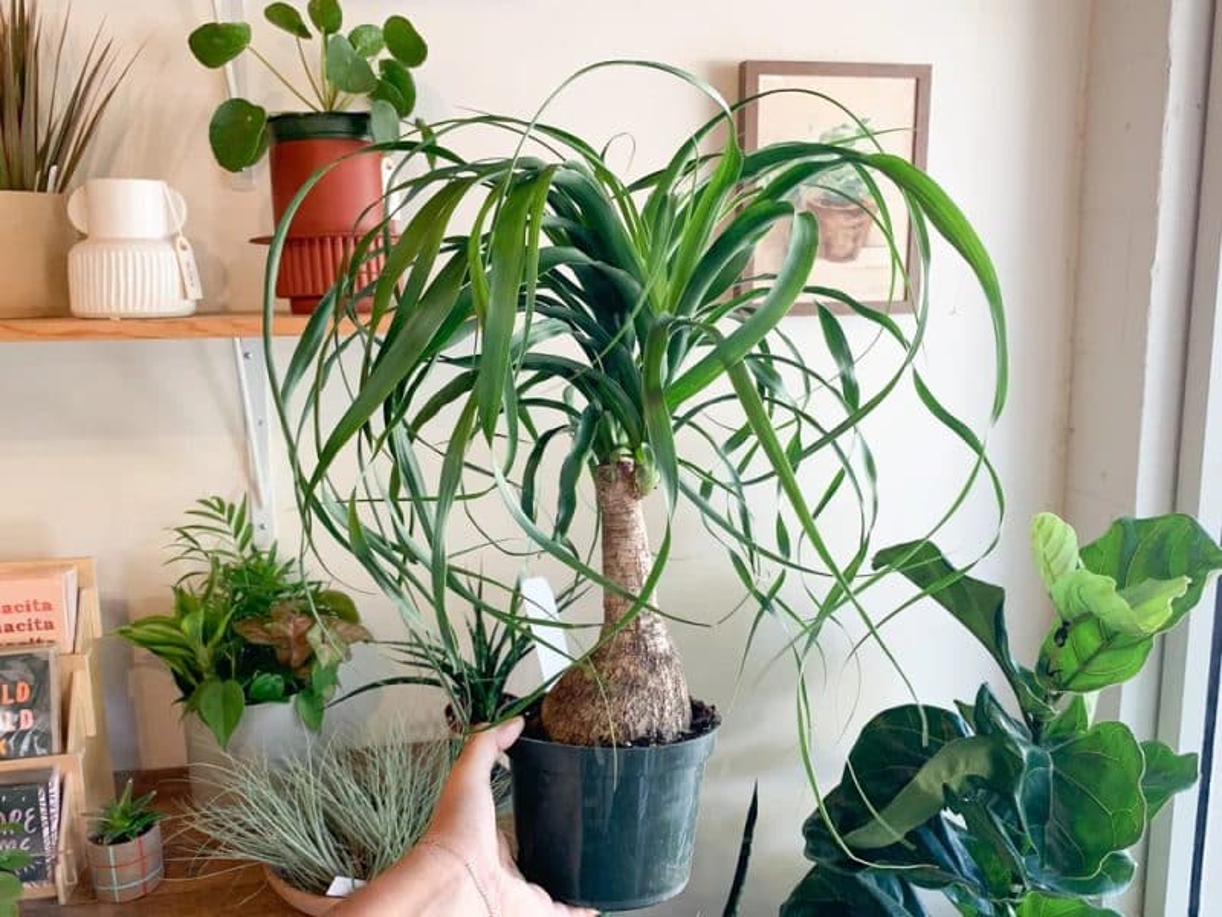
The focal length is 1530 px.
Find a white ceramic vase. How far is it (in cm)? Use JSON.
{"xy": [130, 251], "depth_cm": 155.9}
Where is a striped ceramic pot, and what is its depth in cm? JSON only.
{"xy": [127, 867], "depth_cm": 156.2}
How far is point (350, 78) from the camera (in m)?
1.60
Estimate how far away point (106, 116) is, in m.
1.69
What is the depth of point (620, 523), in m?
1.39
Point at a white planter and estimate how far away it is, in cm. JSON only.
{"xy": [243, 743], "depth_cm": 161.5}
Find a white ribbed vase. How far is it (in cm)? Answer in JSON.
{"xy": [126, 280], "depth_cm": 155.5}
